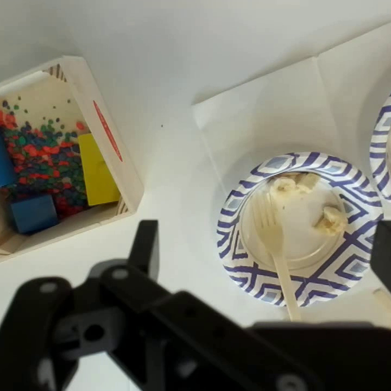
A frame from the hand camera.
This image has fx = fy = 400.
> Which is the more faraway one, the surface at (x=274, y=104) or the surface at (x=231, y=330)?
Options: the surface at (x=274, y=104) | the surface at (x=231, y=330)
the surface at (x=274, y=104)
> what is distance of the surface at (x=300, y=277) to the camera
Options: 39.7 centimeters | 59.9 centimeters | 26.4 centimeters | 17.5 centimeters
39.7 centimeters
> Give an estimate of the distance between the surface at (x=268, y=276) and the surface at (x=185, y=85).
Options: 86.0 centimeters | 20.0 centimeters | 41.5 centimeters | 178.4 centimeters
20.0 centimeters
> What is the distance between the camera and the surface at (x=268, y=276)?
Options: 39.3 centimeters | 20.6 centimeters
39.3 centimeters
> Estimate how far from the lens the surface at (x=120, y=43) is.
Options: 34.2 centimeters | 19.3 centimeters
34.2 centimeters
> Let me know the depth of the surface at (x=185, y=85).
Options: 163.0 centimeters | 35.3 centimeters | 75.8 centimeters | 350.4 centimeters
35.3 centimeters
> Range to the surface at (x=243, y=157)?
Options: 37.2 centimeters | 60.3 centimeters | 157.8 centimeters | 97.5 centimeters
37.2 centimeters
